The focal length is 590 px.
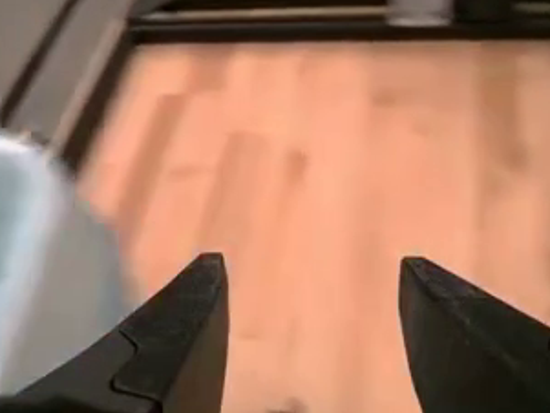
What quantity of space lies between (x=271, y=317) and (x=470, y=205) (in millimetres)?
177

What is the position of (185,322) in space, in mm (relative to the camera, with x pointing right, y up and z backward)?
(-12, -15, -77)

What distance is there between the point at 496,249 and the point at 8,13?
2.23 metres

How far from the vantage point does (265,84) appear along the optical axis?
57.8 cm

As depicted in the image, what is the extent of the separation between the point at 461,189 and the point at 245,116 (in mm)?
209

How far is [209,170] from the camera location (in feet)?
1.74

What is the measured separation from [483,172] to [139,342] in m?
0.45

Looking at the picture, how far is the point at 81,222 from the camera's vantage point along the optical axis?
0.18 meters

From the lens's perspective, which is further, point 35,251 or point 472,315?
point 35,251

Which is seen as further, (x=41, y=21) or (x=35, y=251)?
(x=41, y=21)

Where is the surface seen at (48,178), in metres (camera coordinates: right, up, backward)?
(-0.068, 0.009, -0.176)

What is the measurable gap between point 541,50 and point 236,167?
30.0 cm

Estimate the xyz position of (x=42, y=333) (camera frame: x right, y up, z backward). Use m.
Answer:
(-0.063, -0.034, -0.160)

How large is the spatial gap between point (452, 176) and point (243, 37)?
27.1 centimetres

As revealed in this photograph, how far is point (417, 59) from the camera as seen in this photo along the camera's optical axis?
560 millimetres

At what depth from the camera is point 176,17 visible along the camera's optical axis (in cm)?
64.5

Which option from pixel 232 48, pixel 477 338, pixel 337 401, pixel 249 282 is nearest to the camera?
pixel 477 338

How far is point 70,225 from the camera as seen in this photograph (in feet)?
0.58

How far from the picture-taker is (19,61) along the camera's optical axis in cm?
200.4

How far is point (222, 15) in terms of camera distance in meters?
0.64

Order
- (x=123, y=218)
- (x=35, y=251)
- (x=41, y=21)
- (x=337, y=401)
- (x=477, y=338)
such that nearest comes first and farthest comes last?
(x=477, y=338) → (x=35, y=251) → (x=337, y=401) → (x=123, y=218) → (x=41, y=21)

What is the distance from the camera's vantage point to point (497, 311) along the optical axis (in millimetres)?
83

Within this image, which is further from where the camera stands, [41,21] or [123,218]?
[41,21]
